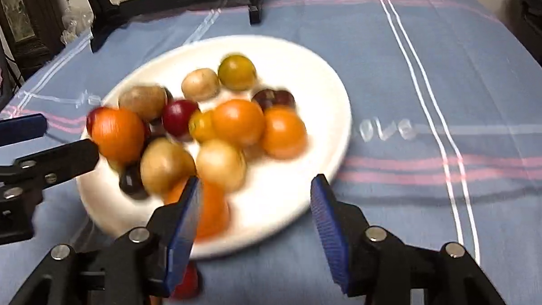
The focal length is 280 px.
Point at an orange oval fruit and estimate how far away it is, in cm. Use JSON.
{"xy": [285, 131], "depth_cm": 20.1}
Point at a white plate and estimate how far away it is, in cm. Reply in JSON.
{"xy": [273, 196], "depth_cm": 19.5}
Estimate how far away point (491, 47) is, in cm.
27.4
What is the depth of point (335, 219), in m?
0.09
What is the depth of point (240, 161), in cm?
19.6
